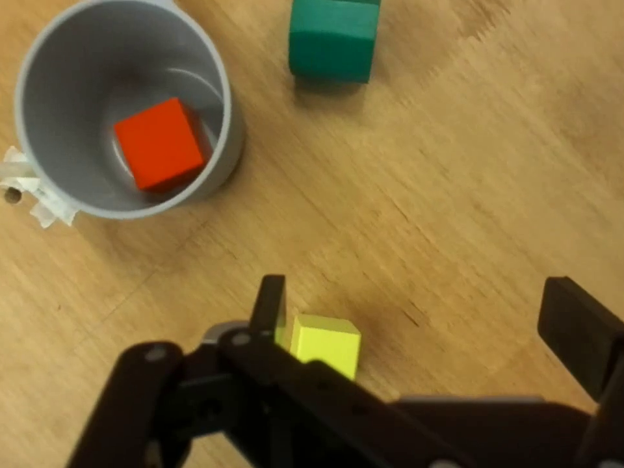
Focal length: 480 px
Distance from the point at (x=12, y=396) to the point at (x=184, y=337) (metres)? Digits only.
0.098

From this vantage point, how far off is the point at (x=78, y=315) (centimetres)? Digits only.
25.3

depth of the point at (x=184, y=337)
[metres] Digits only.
0.250

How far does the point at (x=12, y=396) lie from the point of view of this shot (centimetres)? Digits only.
25.7

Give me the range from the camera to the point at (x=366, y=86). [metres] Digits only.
0.240

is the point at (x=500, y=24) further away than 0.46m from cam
no

